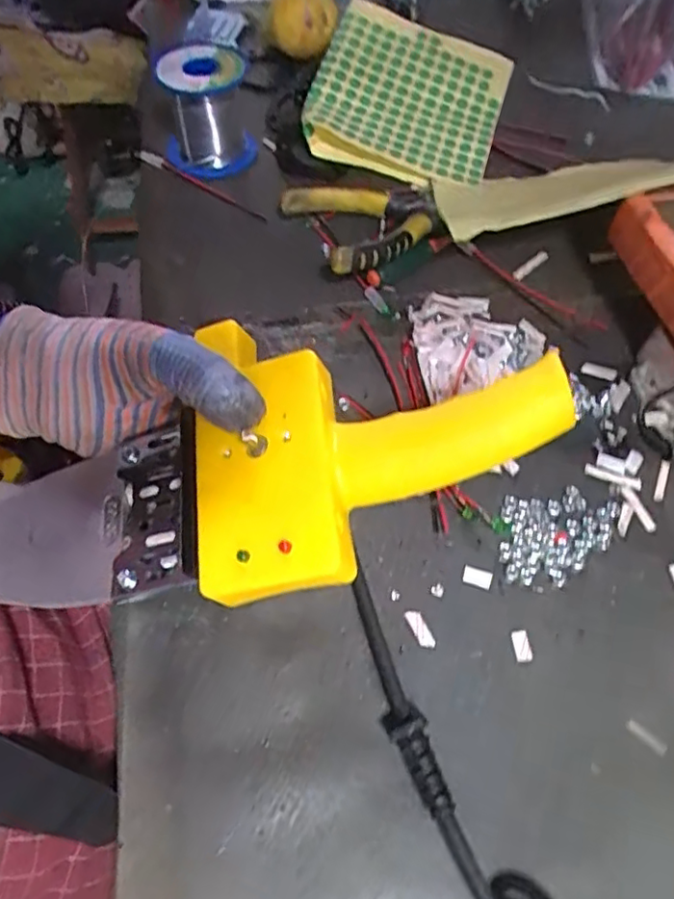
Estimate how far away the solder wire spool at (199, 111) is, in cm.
46.6
